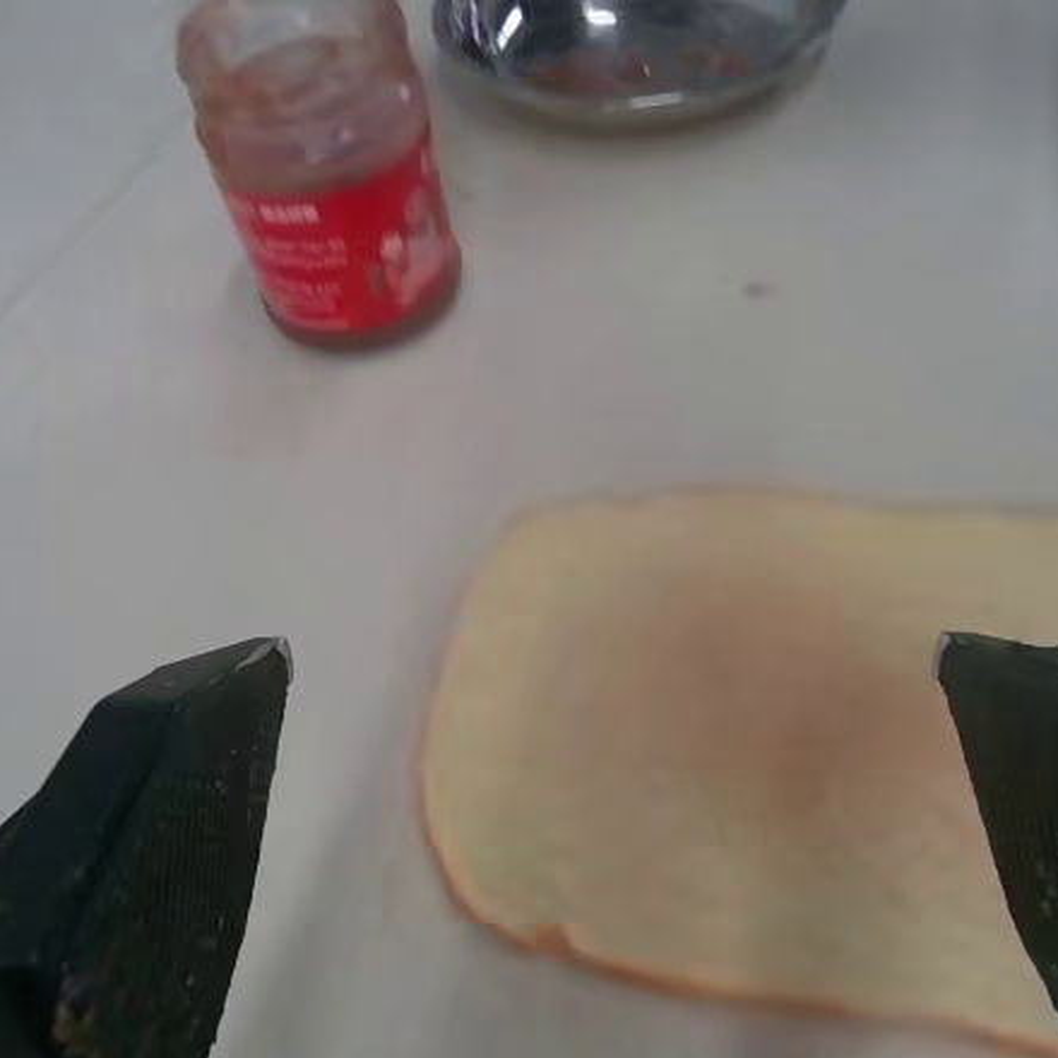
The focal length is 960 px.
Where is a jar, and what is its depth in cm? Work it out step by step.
Position in the image: (308, 97)
Edge pixels: (222, 192), (429, 131)
Apparent span = sqrt((429 - 222)^2 + (192 - 131)^2) = 216 px
True span ≈ 5.3 cm
Distance from the camera = focal length * true span / apparent span = 960 * 5.3 / 216 = 23.6 cm
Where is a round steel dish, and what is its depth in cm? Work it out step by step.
Position in the image: (580, 61)
Edge pixels: (455, 63), (816, 63)
Apparent span = 816 - 455 = 361 px
True span ≈ 12.7 cm
Distance from the camera = focal length * true span / apparent span = 960 * 12.7 / 361 = 33.8 cm
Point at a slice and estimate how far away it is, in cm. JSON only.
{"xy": [693, 768], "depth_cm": 17.8}
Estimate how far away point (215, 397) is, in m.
0.26
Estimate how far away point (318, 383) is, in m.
0.26
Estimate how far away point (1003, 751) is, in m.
0.09
